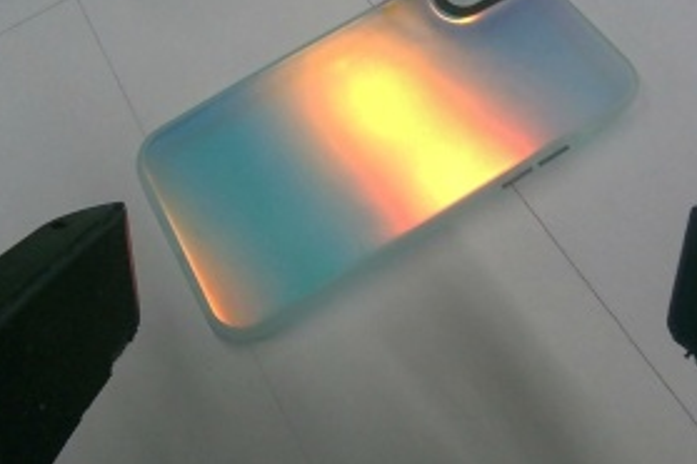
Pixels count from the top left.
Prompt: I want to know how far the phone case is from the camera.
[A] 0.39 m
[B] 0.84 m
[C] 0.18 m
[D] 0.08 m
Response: [C]

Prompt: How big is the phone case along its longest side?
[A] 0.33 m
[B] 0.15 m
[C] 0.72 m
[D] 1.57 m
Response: [B]

